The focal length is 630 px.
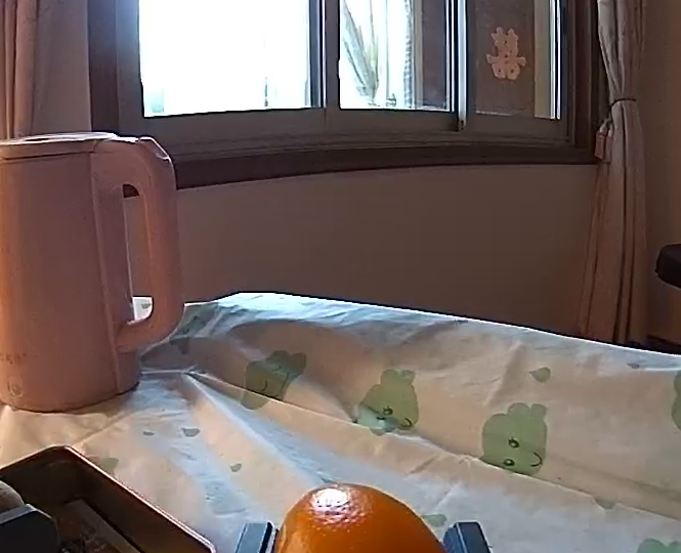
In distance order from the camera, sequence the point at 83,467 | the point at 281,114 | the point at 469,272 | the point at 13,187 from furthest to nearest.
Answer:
1. the point at 469,272
2. the point at 281,114
3. the point at 13,187
4. the point at 83,467

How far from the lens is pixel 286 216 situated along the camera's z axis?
147.2cm

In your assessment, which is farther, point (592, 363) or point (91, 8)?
point (91, 8)

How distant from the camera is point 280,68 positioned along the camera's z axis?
152.2cm

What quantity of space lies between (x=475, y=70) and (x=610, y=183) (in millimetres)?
725

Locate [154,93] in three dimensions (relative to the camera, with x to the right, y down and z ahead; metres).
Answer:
(-0.410, -0.415, 1.318)

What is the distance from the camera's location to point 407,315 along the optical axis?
1.565ft

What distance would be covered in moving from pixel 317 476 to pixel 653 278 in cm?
230.4

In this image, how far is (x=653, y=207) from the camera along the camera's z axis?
7.800 feet

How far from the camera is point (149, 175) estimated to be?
0.45m

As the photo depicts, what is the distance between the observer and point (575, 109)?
2.21 meters

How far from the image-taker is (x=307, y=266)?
1.53m

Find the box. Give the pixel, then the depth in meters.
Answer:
[134,506], 0.280 meters

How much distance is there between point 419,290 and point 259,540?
168.9cm

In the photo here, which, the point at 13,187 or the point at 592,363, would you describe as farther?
the point at 13,187

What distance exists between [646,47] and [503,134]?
84.7 centimetres

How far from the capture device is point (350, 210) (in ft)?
5.19

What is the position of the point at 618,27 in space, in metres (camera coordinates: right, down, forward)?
(0.988, -0.946, 2.016)
